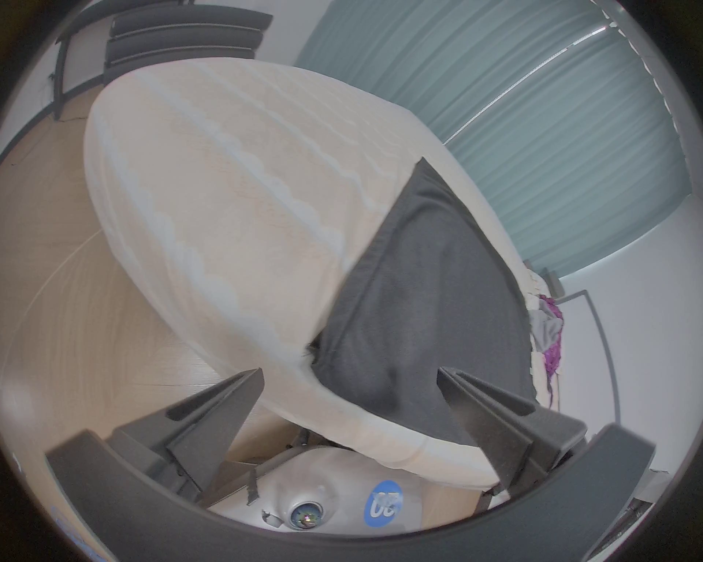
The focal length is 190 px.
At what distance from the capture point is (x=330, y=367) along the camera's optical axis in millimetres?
102

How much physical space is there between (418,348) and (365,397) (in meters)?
0.057

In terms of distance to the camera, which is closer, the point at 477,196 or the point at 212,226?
the point at 212,226

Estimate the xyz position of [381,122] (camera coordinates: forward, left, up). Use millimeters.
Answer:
(355, -68, 365)

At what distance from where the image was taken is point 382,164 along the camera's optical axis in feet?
0.771

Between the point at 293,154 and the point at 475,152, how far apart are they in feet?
5.571

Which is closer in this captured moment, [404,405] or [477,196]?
[404,405]

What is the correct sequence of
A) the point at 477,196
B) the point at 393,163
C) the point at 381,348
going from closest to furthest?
1. the point at 381,348
2. the point at 393,163
3. the point at 477,196

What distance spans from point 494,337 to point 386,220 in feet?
0.819

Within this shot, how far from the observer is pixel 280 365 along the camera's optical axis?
0.332 ft

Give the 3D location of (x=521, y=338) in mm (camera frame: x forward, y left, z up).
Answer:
(363, -424, -144)

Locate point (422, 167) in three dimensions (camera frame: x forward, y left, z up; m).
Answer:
(0.318, -0.136, 0.218)

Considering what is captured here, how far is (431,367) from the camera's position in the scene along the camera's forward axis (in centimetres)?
14.2

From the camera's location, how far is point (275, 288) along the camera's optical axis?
0.103 m

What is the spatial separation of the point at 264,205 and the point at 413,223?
15.5 cm

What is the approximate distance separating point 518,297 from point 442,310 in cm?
47.8

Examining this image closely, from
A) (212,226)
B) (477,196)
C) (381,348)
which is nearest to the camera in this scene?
(212,226)

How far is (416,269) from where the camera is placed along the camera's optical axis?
0.561ft

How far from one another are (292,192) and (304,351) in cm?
11.0

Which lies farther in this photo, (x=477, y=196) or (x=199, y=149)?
(x=477, y=196)

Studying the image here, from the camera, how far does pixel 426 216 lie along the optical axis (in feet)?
0.760

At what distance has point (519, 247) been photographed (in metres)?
1.424

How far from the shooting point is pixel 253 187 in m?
0.112
